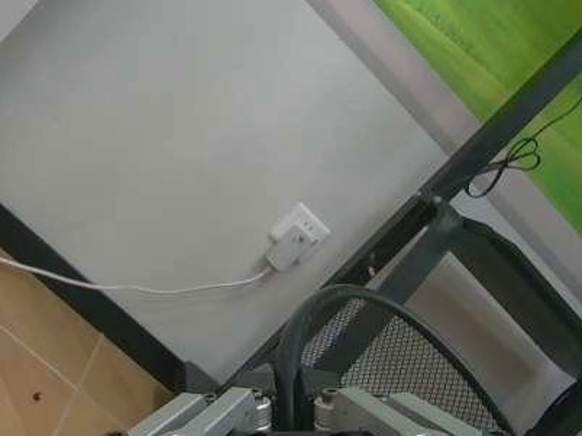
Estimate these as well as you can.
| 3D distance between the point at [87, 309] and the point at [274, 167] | 42.7 centimetres |
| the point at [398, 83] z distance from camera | 105.7 centimetres |
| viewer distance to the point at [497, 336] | 116.4 centimetres |
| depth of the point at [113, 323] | 102.2 centimetres |
